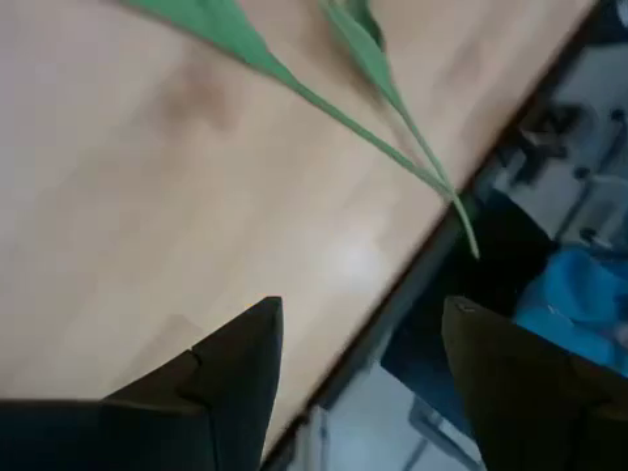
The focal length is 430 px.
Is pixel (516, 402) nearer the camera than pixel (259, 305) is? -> Yes
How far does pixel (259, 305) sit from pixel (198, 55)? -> Approx. 0.180 metres
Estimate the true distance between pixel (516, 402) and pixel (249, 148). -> Approx. 0.217 metres
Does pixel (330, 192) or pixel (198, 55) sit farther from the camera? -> Pixel (330, 192)
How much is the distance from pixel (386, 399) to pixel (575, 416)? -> Approx. 0.368 metres
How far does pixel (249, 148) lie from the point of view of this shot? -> Approx. 0.259 metres
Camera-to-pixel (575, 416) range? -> Approx. 0.057 metres
